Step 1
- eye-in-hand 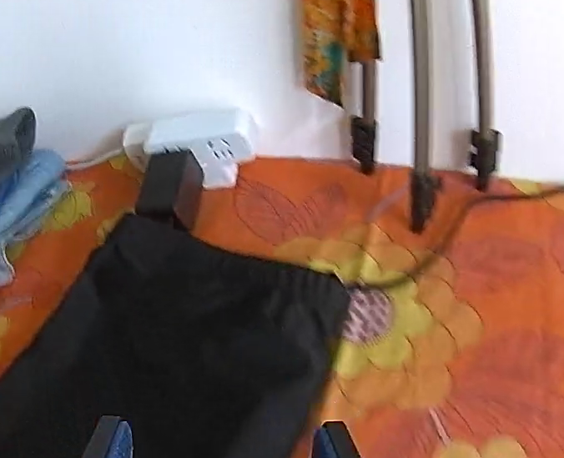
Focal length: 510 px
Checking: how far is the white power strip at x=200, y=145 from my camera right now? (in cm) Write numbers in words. forty-two centimetres
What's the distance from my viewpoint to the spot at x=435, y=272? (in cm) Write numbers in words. thirty-six centimetres
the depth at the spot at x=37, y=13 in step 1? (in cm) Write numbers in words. forty-five centimetres
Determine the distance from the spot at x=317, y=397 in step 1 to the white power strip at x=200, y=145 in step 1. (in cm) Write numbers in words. twenty-four centimetres
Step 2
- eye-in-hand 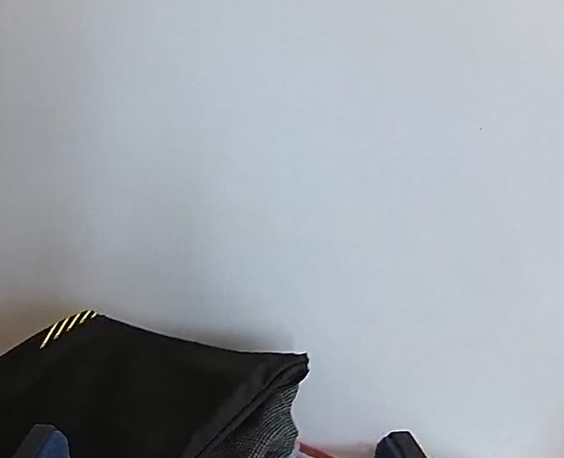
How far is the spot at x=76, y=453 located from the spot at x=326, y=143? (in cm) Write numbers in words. thirty-one centimetres
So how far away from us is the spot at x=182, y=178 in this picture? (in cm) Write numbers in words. fifty-three centimetres
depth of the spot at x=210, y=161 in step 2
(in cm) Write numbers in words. fifty centimetres
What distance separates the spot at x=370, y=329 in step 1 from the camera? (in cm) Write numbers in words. thirty-two centimetres
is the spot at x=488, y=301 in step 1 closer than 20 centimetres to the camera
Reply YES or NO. NO
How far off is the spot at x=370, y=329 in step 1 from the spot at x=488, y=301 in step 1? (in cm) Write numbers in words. nine centimetres
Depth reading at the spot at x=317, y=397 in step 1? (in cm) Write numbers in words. twenty-seven centimetres
